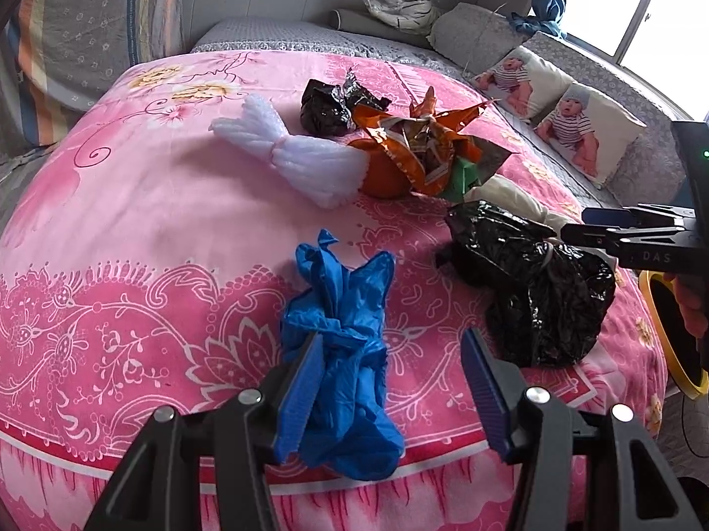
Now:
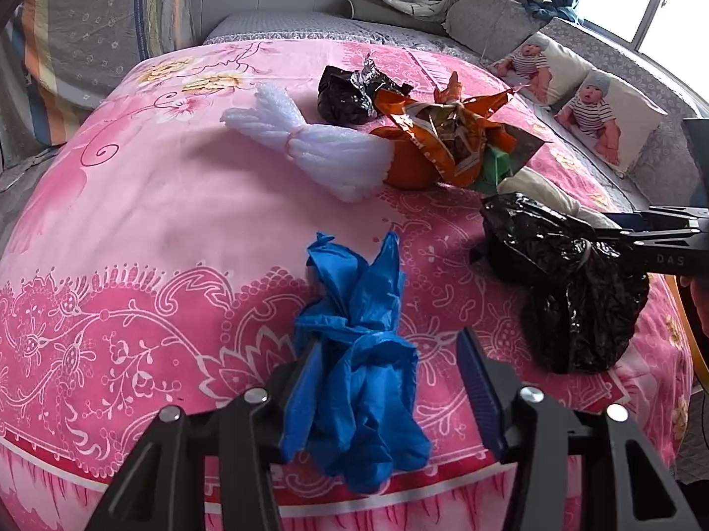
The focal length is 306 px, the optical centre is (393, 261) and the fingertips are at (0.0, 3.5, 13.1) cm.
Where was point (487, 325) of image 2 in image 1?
[453, 322]
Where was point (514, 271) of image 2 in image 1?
[477, 272]
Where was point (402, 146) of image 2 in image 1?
[377, 157]
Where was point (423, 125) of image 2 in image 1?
[396, 137]
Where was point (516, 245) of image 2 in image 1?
[478, 249]
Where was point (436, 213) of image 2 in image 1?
[407, 220]
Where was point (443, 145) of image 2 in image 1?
[414, 157]
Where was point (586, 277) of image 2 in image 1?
[548, 277]
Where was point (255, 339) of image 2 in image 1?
[237, 329]
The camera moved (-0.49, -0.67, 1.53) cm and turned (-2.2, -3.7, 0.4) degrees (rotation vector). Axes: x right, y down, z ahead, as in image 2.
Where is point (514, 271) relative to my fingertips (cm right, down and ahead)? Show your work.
Same point in image 1: (477, 272)
Lens distortion: too large to triangulate
Estimated depth: about 16.7 cm
Right of the camera: about 7.0 cm
Down from the camera: about 0.5 cm
From the fingertips = (right, down, depth) - fingertips = (7.0, 0.5, 16.7) - (0.0, 3.5, 13.1) = (7.0, -3.0, 3.6) cm
Between the fingers? no
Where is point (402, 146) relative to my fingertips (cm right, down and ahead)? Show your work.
Same point in image 1: (377, 157)
Lens distortion: small
Without the rotation = (377, 157) rotated by (2.2, 3.7, -0.4) degrees = (396, 144)
Parallax in x = 396 - 402 = -6 px, too small to triangulate
Estimated depth: about 20.2 cm
Right of the camera: about 0.7 cm
Down from the camera: about -8.0 cm
From the fingertips = (right, down, depth) - fingertips = (0.7, -8.0, 20.2) - (0.0, 3.5, 13.1) = (0.7, -11.5, 7.1) cm
Between the fingers? no
